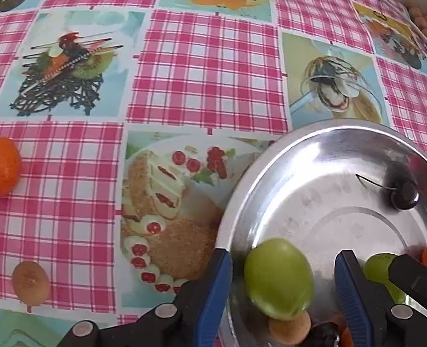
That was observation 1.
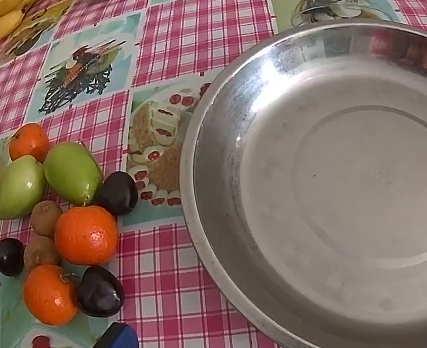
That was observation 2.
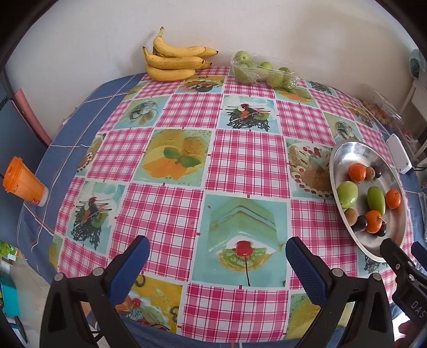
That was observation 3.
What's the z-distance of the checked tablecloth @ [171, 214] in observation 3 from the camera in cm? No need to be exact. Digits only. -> 21
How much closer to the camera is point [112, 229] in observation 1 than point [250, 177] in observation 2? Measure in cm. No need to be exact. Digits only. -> 4
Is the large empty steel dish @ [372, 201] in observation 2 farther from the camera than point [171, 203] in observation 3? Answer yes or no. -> no
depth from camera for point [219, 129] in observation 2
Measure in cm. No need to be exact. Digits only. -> 21
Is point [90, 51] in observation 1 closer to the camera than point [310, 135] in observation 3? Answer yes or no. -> yes
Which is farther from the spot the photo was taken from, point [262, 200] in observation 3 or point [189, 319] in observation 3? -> point [262, 200] in observation 3
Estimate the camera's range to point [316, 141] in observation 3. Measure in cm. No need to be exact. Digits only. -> 27
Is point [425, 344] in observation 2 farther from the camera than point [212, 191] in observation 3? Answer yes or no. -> no
